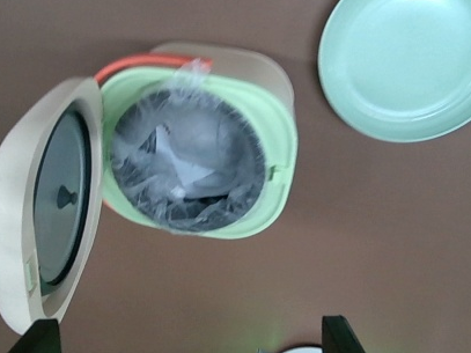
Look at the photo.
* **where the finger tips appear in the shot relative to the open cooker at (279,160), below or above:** below
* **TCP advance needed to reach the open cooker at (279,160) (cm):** 24.9
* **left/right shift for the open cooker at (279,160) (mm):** 58 right
